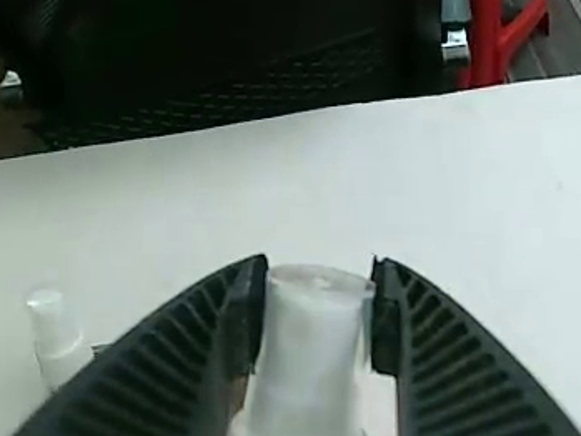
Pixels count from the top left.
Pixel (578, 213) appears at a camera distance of 472 mm.
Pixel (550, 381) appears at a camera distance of 413 mm.
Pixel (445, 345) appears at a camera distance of 110 mm.
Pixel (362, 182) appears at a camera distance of 518 mm.
